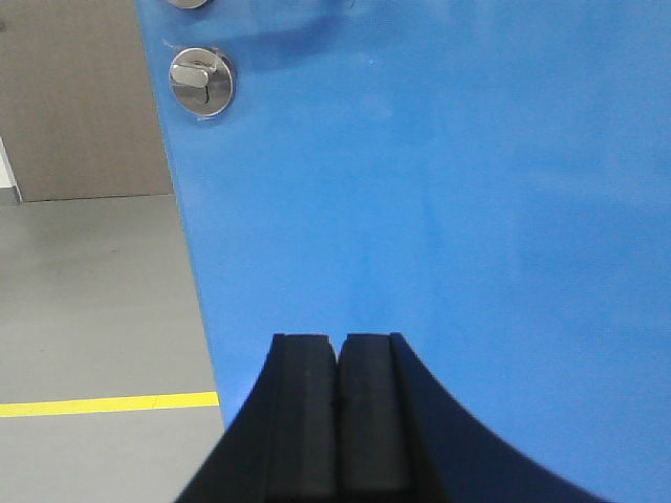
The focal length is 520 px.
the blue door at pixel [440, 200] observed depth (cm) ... 42.3
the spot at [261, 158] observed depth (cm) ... 42.4
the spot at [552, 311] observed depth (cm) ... 45.6
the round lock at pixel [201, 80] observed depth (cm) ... 38.8
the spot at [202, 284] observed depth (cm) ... 48.3
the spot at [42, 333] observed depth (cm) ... 181.9
